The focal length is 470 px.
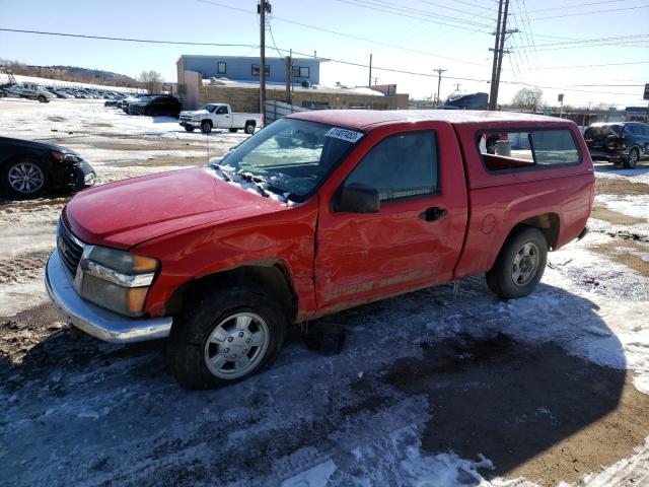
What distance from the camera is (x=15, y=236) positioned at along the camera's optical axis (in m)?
6.04

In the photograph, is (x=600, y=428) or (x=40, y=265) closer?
(x=600, y=428)

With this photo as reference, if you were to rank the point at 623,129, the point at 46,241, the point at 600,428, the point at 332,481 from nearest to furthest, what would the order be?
the point at 332,481, the point at 600,428, the point at 46,241, the point at 623,129

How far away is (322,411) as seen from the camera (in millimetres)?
3016

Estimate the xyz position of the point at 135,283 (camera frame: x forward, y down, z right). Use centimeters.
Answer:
(268, 23, -109)

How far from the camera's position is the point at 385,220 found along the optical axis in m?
3.44

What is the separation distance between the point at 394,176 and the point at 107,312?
7.21 ft

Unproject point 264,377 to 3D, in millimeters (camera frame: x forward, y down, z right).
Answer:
(3314, 952, -428)

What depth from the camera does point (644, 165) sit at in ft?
57.2

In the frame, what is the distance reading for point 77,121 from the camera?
94.8 feet

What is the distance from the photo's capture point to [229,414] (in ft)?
9.62

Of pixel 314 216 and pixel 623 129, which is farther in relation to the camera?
pixel 623 129

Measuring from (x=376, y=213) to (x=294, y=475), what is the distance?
5.88 ft

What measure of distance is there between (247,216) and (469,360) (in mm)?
2099

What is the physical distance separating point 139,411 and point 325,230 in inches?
64.7

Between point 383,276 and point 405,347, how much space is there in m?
0.66

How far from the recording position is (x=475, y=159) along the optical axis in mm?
3996

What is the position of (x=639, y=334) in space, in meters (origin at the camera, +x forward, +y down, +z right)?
(4.21, 0.82, 2.84)

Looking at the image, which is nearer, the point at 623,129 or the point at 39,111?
the point at 623,129

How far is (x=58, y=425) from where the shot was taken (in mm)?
2760

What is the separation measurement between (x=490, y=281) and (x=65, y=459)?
3.86m

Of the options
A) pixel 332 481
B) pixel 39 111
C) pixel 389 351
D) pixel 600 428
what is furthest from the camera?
pixel 39 111

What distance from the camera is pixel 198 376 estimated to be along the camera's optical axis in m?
3.01
